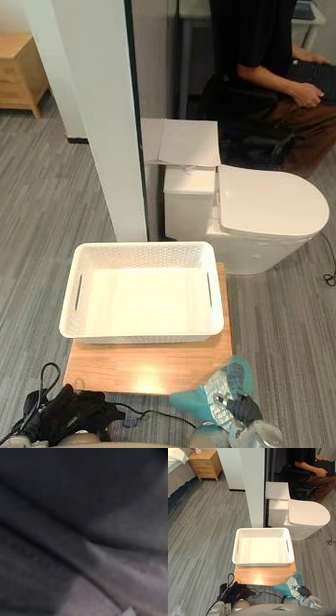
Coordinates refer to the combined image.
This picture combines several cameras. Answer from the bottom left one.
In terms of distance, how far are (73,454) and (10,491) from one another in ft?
0.077

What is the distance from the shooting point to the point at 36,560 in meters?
0.072

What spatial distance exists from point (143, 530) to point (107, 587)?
2.5cm

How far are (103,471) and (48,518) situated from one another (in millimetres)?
25

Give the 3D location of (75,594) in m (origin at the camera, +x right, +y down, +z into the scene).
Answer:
(-0.003, 0.022, 0.081)

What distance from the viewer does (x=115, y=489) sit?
2.90 inches

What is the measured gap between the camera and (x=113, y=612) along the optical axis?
8.7 centimetres

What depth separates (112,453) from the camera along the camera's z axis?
0.071 m

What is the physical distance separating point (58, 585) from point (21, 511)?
2.8cm

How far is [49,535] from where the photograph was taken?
0.072 meters

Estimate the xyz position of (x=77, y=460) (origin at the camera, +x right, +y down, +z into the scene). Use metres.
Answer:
(-0.002, -0.024, 0.069)

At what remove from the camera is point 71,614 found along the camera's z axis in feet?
0.277

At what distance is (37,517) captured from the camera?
0.231ft

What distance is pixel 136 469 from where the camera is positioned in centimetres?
7.2
